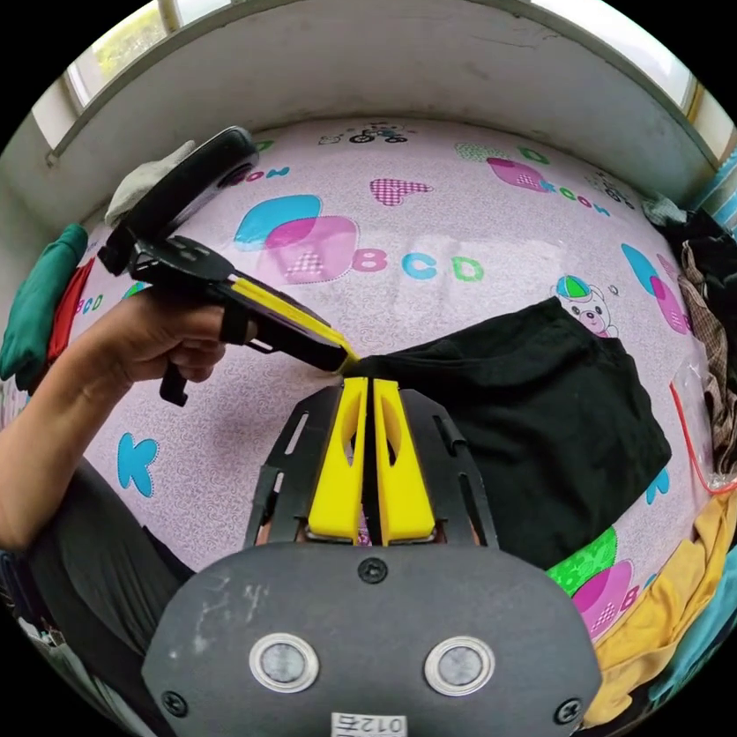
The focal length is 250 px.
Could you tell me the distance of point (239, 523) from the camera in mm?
239

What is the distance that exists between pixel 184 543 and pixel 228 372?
9.77 inches

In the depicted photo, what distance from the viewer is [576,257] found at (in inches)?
13.33

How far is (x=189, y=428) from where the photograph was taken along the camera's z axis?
0.279 metres

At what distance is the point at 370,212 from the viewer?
381 millimetres

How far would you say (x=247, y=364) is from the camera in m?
0.302

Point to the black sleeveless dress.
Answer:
(529, 415)

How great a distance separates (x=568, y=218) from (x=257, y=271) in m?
0.639

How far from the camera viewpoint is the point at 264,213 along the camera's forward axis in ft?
1.321

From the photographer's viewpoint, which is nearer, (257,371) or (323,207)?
(257,371)

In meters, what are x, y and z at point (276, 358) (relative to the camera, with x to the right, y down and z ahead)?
(-0.117, -0.013, 0.302)

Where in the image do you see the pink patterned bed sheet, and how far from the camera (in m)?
(443, 203), 0.385 m

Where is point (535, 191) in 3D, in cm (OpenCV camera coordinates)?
(38.0, -41.1, 40.5)

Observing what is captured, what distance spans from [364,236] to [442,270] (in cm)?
13.4

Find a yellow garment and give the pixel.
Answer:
[652, 615]

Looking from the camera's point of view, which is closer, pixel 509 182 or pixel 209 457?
pixel 209 457

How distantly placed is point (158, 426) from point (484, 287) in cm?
51.6

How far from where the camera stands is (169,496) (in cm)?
25.0

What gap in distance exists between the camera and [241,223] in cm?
40.0

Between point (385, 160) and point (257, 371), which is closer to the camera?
point (257, 371)
